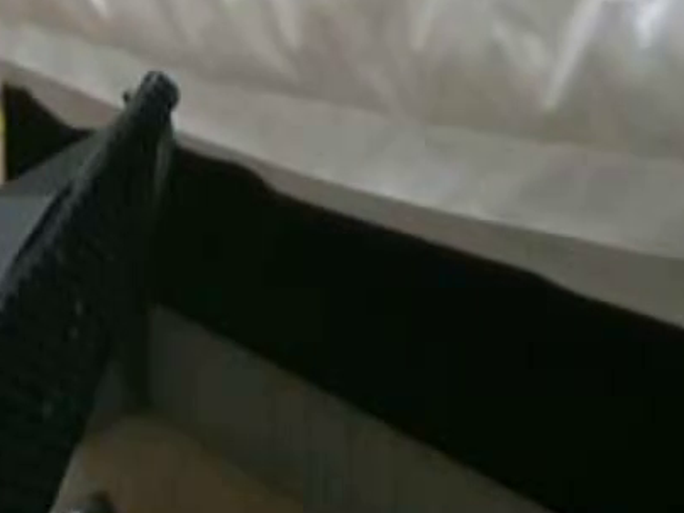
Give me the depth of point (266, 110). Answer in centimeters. Approximately 57.5 centimeters
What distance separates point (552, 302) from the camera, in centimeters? Approximately 50.5 centimeters
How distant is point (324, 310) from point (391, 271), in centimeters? Approximately 7.8 centimeters
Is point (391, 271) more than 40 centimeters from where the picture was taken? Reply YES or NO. YES
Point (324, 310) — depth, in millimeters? Approximately 646 millimeters
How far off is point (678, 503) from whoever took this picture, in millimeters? Approximately 486 millimeters
